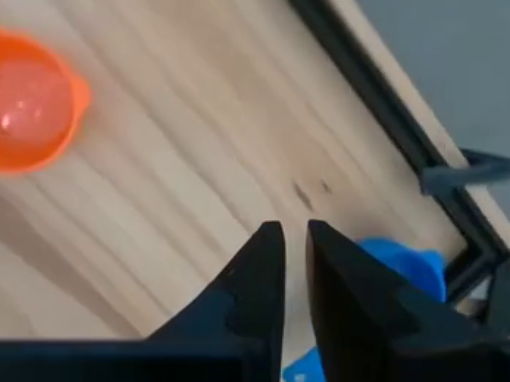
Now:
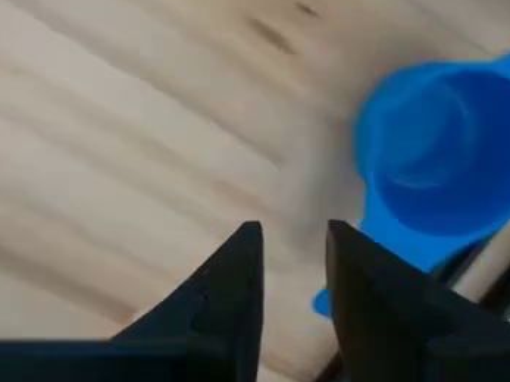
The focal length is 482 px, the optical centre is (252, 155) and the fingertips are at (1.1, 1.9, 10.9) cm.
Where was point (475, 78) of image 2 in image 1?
[411, 258]
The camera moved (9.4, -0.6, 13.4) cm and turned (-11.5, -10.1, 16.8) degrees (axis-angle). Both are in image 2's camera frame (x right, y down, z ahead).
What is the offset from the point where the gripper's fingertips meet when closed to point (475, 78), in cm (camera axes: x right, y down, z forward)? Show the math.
Match in image 1: (411, 258)
Lens distortion: small
Corrected for the turn = (411, 258) rotated by (11.5, 10.1, -16.8) degrees = (519, 99)
Disparity in x = 519 - 475 = 44 px
Pixels from centre = 519 - 252 = 267 px
Depth = (focal length * move right - pixels from centre * move ahead) / disparity = (482 * 9.4 - 267 * 13.4) / 44 = (4530.8 - 3577.8) / 44 = 953 / 44 = 21.7 cm
Right of the camera = (x - centre x) * depth / focal length = (475 - 252) * 21.7 / 482 = 10.0 cm
Down from the camera = (y - centre y) * depth / focal length = (78 - 155) * 21.7 / 482 = -3.5 cm
Offset = (right, down, depth) - fingertips = (10.0, -3.5, 21.7) - (1.1, 1.9, 10.9) = (8.9, -5.4, 10.8) cm
Is that point where the fingertips would close? no
